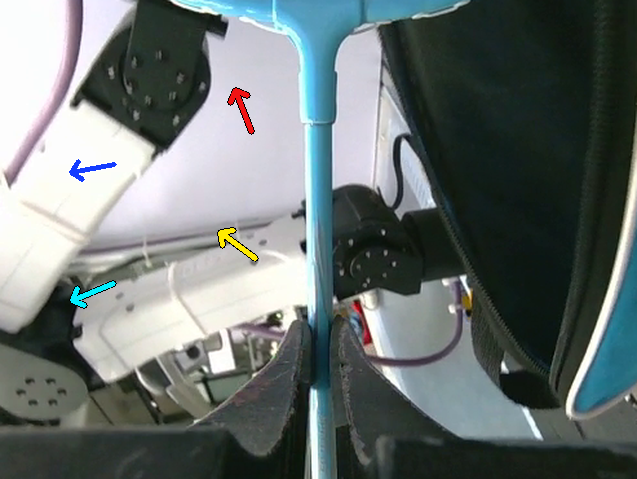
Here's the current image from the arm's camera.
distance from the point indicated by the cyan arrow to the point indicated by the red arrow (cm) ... 35.1
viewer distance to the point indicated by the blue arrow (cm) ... 31.0
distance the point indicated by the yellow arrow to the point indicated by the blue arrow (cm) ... 46.4
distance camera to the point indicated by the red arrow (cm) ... 64.1
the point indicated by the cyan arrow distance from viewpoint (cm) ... 39.1
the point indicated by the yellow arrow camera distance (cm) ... 77.3
